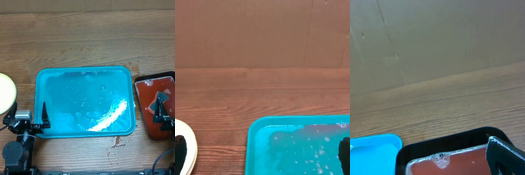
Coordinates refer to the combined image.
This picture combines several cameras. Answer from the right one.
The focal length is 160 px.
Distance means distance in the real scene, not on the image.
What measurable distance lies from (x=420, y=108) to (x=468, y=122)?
14.8 cm

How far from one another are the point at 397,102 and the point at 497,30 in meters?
0.416

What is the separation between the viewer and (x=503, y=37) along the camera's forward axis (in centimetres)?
57.9

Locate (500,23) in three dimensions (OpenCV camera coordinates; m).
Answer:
(0.202, -0.210, 0.559)

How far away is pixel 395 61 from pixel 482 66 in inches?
13.01

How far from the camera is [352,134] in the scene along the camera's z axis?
0.414 m

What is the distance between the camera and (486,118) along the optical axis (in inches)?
14.94

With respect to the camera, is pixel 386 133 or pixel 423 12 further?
pixel 423 12

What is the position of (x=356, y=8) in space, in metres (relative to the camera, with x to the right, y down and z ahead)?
(-0.289, -0.287, 0.525)

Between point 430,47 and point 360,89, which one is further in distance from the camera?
point 360,89

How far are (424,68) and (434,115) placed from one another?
255mm

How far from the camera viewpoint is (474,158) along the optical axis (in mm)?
286

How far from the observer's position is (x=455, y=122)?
1.270 feet

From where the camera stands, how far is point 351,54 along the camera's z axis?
1.957 ft

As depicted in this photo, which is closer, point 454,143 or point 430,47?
point 454,143

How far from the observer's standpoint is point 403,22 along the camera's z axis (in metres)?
0.550

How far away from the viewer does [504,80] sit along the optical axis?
1.692ft
